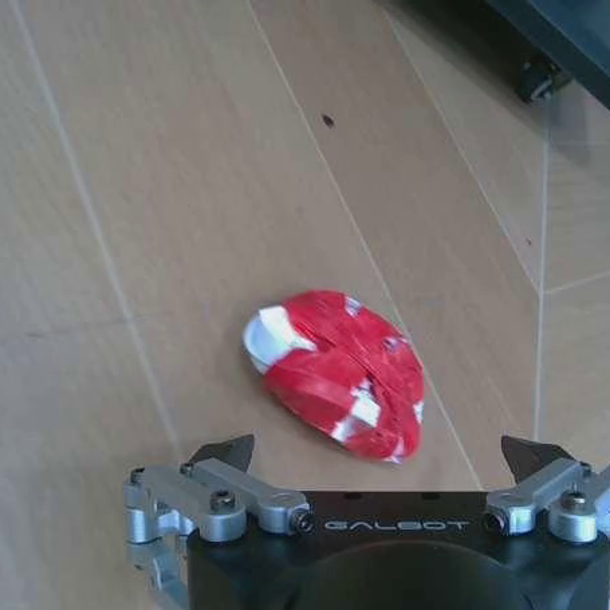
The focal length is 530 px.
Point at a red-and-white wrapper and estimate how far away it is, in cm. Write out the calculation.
Location: (330, 358)
Endpoints: (257, 311), (420, 420)
Span in pixels = √((420 - 257)² + (420 - 311)²) = 196 px
Physical span ≈ 9.1 cm
Depth = focal length · physical span / span in pixels = 530 · 9.1 / 196 = 24.6 cm
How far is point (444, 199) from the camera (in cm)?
36.8
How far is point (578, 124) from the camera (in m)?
0.549
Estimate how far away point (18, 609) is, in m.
0.163
